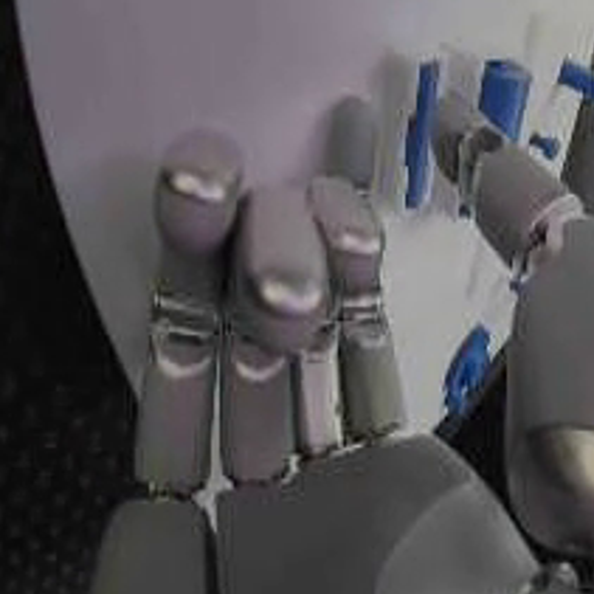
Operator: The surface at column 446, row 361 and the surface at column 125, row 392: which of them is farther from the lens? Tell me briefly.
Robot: It's the surface at column 446, row 361.
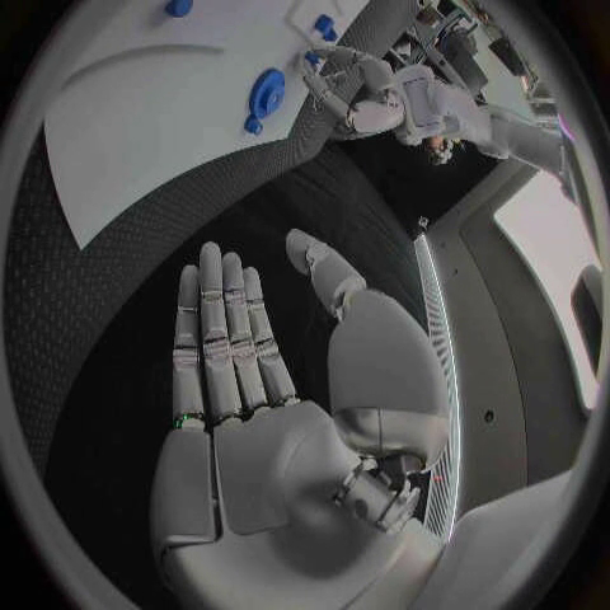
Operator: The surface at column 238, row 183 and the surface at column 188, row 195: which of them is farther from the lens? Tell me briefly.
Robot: It's the surface at column 238, row 183.
